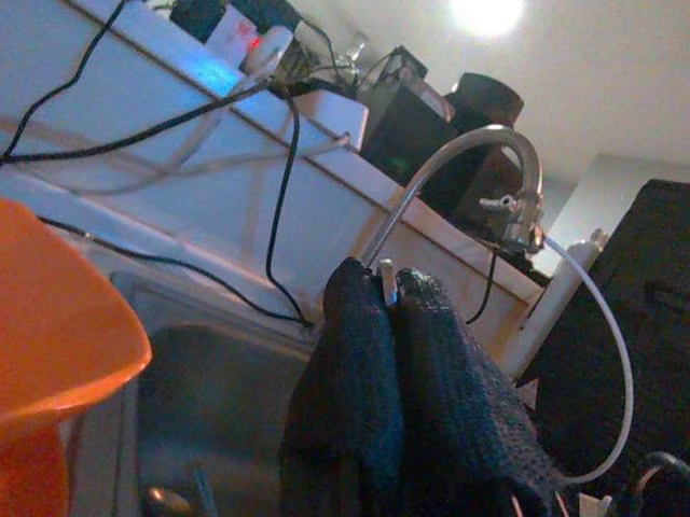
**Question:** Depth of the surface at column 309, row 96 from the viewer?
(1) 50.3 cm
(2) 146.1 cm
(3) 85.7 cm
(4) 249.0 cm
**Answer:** (1) 50.3 cm

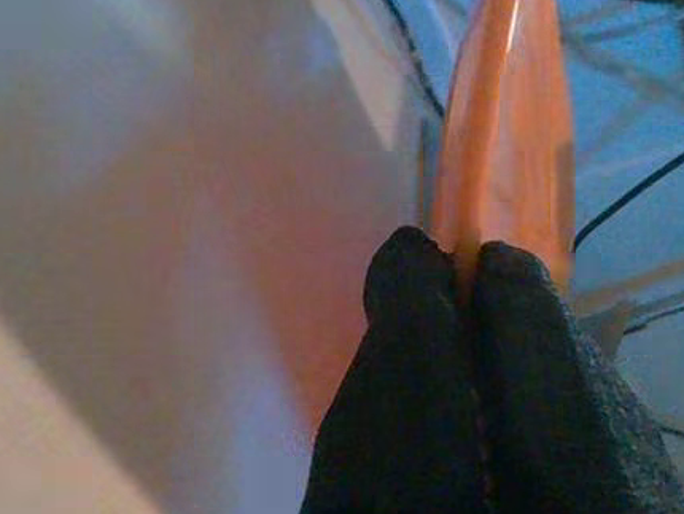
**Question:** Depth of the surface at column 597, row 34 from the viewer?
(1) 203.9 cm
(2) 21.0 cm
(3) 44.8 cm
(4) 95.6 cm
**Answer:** (3) 44.8 cm

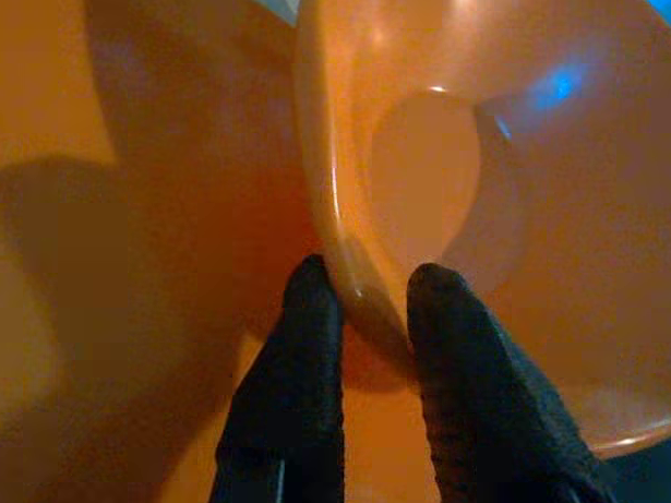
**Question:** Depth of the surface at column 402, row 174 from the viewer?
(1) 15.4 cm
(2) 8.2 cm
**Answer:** (1) 15.4 cm

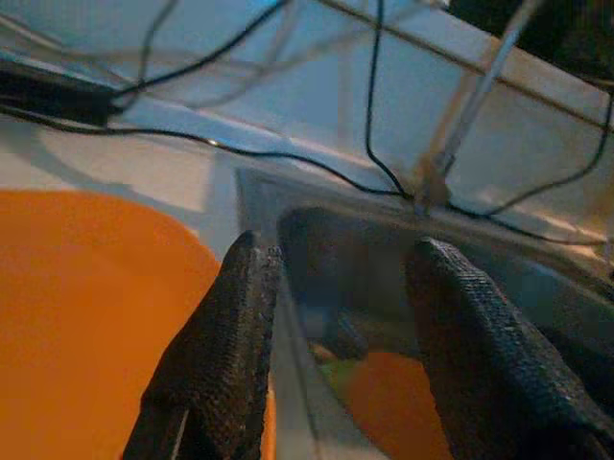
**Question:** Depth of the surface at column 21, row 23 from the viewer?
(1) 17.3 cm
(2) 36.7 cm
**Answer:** (2) 36.7 cm

